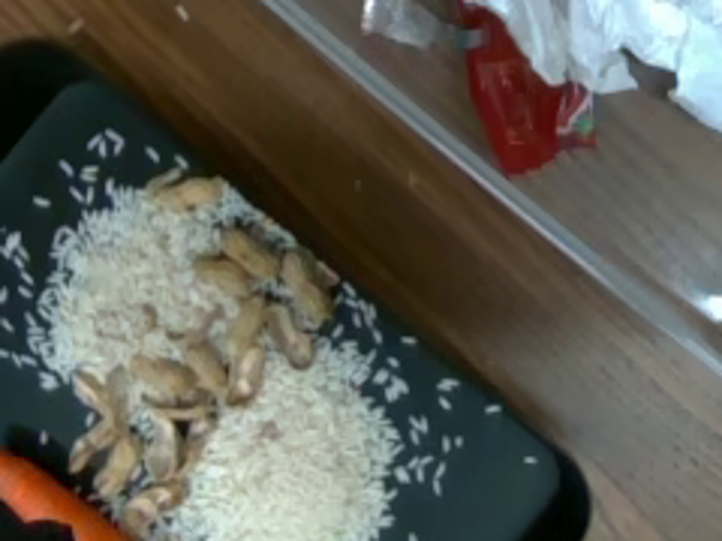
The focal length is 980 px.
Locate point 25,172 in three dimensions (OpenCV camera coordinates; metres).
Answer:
(-0.125, -0.038, 0.406)

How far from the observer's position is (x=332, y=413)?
38.8cm

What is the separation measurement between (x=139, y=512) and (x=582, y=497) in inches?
6.71

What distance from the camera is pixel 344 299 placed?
0.388 m

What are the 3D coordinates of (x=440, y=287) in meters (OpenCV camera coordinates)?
(0.032, 0.006, 0.384)

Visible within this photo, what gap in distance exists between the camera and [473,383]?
383 millimetres

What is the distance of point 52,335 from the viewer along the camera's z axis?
0.406m

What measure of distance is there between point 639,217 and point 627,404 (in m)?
0.073

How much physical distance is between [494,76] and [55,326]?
0.639ft

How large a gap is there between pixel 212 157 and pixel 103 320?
7.4cm

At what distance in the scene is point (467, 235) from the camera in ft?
1.252

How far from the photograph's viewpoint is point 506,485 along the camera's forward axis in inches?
15.03

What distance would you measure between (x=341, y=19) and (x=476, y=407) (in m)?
0.159

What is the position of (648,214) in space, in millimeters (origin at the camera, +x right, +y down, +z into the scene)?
(112, -22, 368)

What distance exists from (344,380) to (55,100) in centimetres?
15.4

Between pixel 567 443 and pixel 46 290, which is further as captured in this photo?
pixel 46 290

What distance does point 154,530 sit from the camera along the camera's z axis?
406 millimetres

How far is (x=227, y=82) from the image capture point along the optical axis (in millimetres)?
394

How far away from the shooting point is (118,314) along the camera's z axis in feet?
1.299
